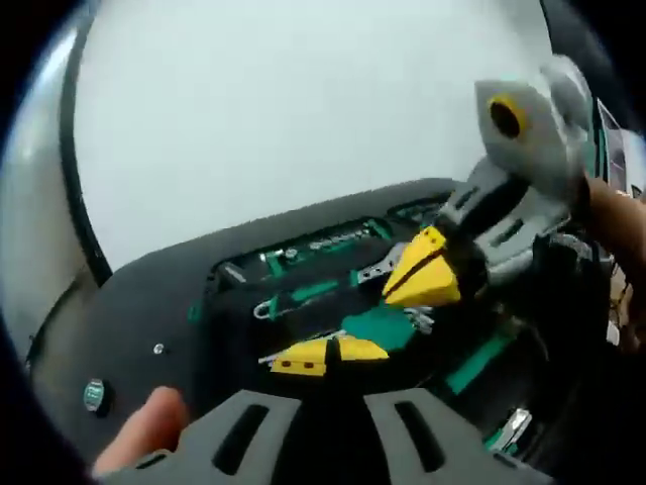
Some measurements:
the open black toolbox at 151,304 observed depth ... 25 centimeters
the spot at 427,280–the open black toolbox at 151,304 distance ... 37 centimeters
the spot at 355,104 z distance from camera ... 54 centimeters
the green holder at 386,325 ↔ the spot at 355,104 distance ... 61 centimeters
foreground pick, the green holder at 386,325 vs the spot at 401,189 ... the green holder at 386,325
